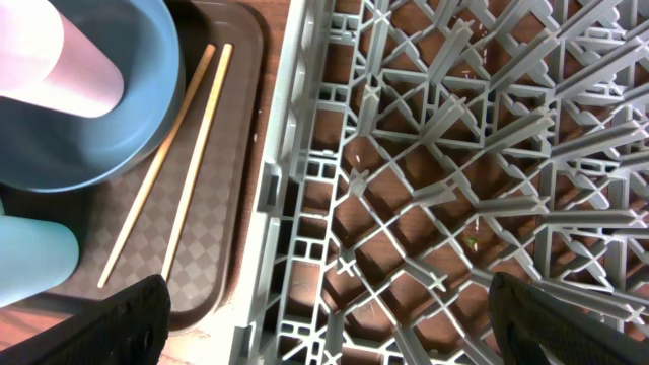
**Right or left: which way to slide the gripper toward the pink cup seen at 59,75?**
left

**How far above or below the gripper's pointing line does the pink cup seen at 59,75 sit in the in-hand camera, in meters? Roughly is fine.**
0.04 up

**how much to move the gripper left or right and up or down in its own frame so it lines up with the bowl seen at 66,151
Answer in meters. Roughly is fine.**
0.24 left, 0.03 down

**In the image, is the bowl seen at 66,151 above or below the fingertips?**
above

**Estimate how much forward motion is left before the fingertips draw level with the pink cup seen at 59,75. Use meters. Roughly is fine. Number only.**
0.17

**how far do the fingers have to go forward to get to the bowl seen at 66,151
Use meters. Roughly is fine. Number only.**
0.22

